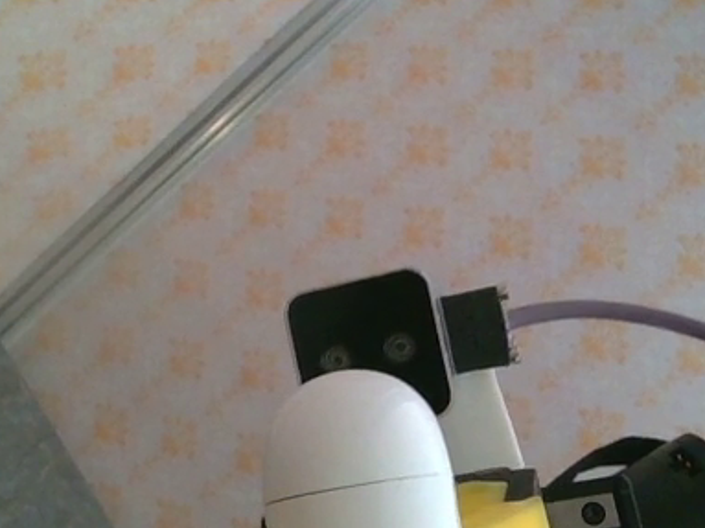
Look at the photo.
Q1. what depth is the point at 691,219 at
Options: 48.3 inches | 28.4 inches | 82.4 inches
A1. 28.4 inches

Q2. Measured from the camera, is the point at 194,313 farther than the point at 334,383?
Options: Yes | No
A2. Yes

Q3. What's nearer the camera in this picture, the point at 453,50 or the point at 667,370?
Options: the point at 453,50 | the point at 667,370
A3. the point at 667,370

Q4. camera to the point at 610,234 distance pls
Options: 47.6 inches | 78.0 inches | 17.8 inches | 29.1 inches
A4. 29.1 inches

Q5. Distance from the point at 610,234 to the point at 194,313?
Options: 29.2 inches | 18.5 inches
A5. 18.5 inches

Q6. please estimate depth for the point at 376,245
Options: 19.4 inches | 31.7 inches
A6. 31.7 inches

